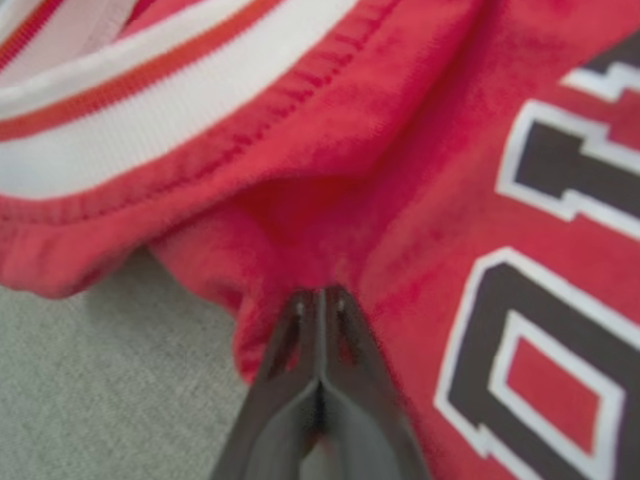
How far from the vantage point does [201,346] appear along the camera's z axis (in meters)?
0.124

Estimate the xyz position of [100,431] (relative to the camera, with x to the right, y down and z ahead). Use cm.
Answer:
(-5.6, 4.9, 12.9)

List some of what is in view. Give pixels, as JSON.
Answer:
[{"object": "red cloth", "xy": [469, 95]}]

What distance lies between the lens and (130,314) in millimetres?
139

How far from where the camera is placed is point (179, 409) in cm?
12.0

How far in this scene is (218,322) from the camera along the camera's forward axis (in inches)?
4.88

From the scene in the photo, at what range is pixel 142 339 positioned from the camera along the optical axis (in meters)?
0.134

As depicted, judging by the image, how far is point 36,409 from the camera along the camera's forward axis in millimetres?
144

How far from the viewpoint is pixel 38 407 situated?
0.144m

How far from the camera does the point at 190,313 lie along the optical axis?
12.9 centimetres
